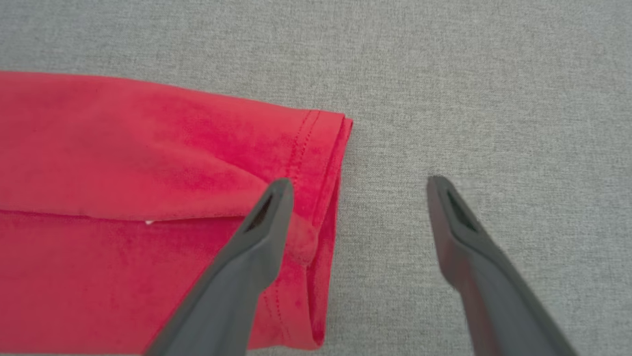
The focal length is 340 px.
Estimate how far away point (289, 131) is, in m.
0.157
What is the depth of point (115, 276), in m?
0.153
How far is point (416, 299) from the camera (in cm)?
16.9
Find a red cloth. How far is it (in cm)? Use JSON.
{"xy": [58, 158], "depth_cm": 15.3}
